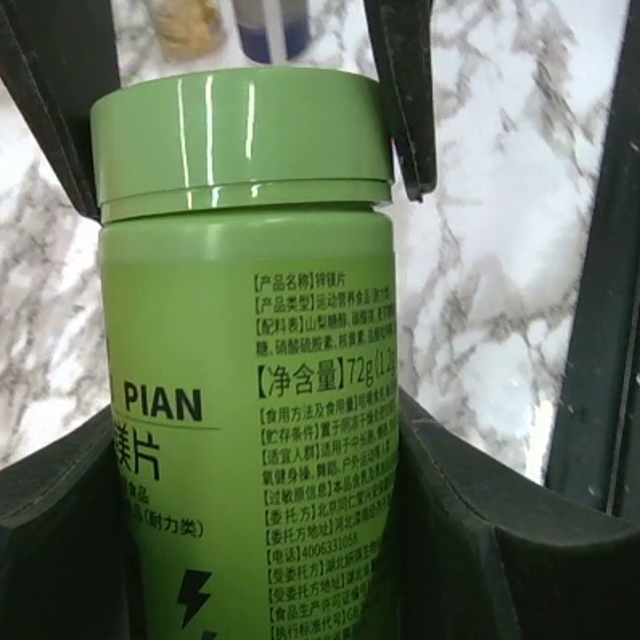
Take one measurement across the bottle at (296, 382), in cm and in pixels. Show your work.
Actual span ≈ 4.5 cm
Edges: (111, 388), (396, 380)
Span in pixels = √((396 − 111)² + (388 − 380)²) = 285 px
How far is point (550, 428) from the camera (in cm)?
32.4
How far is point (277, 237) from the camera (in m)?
0.09
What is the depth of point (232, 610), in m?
0.09
